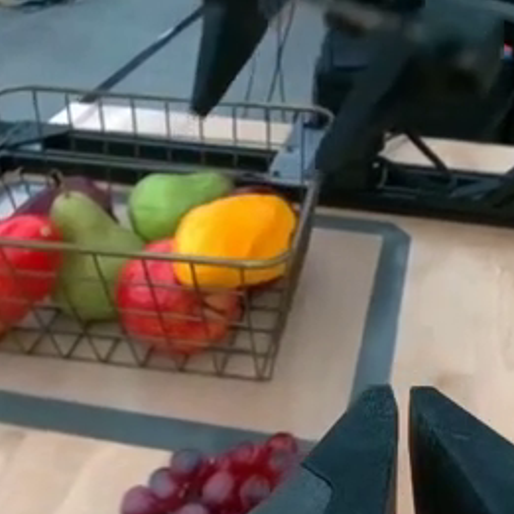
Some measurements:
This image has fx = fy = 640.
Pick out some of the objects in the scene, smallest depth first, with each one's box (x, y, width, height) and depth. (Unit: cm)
- yellow bell pepper: [173, 193, 124, 95], 38.3 cm
- red apple: [116, 240, 126, 114], 41.2 cm
- green pear: [49, 191, 95, 130], 44.2 cm
- green pear: [128, 171, 104, 71], 49.4 cm
- purple plum: [16, 175, 100, 46], 50.2 cm

